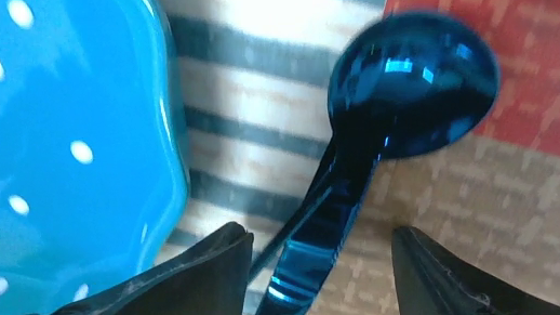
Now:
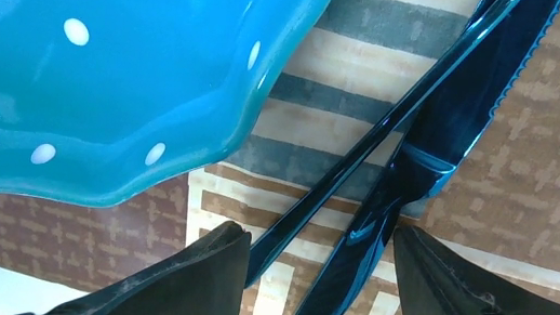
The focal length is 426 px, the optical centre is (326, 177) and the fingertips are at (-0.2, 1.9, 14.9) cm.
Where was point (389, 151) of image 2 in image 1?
[266, 282]
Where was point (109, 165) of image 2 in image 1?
[50, 296]
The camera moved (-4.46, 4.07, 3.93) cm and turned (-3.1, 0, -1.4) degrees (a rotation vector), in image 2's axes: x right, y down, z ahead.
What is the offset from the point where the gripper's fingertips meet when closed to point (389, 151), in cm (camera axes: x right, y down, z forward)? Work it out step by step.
Match in image 1: (266, 282)
Lens distortion: small
Without the rotation = (266, 282) rotated by (3.1, 0, 1.4) degrees = (264, 256)
Disparity in x = 264 − 389 = -125 px
Pixels from centre = 264 − 326 = -62 px
Depth = (focal length × move right − pixels from centre × move ahead) / disparity = (426 × (-4.46) − (-62) × 3.93) / (-125) = (-1899.96 − (-243.66)) / (-125) = -1656.3 / (-125) = 13.3 cm
Right of the camera = (x − centre x) × depth / focal length = (389 − 326) × 13.3 / 426 = 2.0 cm
Down from the camera = (y − centre y) × depth / focal length = (151 − 177) × 13.3 / 426 = -0.8 cm
Offset = (right, down, depth) − fingertips = (2.0, -0.8, 13.3) − (-0.2, 1.9, 14.9) = (2.2, -2.7, -1.6) cm
Is that point where the fingertips would close? no
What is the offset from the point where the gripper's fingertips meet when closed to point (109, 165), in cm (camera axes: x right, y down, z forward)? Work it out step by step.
Match in image 1: (50, 296)
Lens distortion: small
Without the rotation = (50, 296) rotated by (3.1, 0, 1.4) degrees = (51, 265)
Disparity in y = 265 − 165 = 100 px
Pixels from centre = 265 − 177 = 88 px
Depth = (focal length × move down − pixels from centre × move ahead) / disparity = (426 × 4.07 − 88 × 3.93) / 100 = (1733.82 − 345.84) / 100 = 1387.98 / 100 = 13.9 cm
Right of the camera = (x − centre x) × depth / focal length = (109 − 326) × 13.9 / 426 = -7.1 cm
Down from the camera = (y − centre y) × depth / focal length = (165 − 177) × 13.9 / 426 = -0.4 cm
Offset = (right, down, depth) − fingertips = (-7.1, -0.4, 13.9) − (-0.2, 1.9, 14.9) = (-6.9, -2.3, -1.0) cm
Is that point where the fingertips would close? no
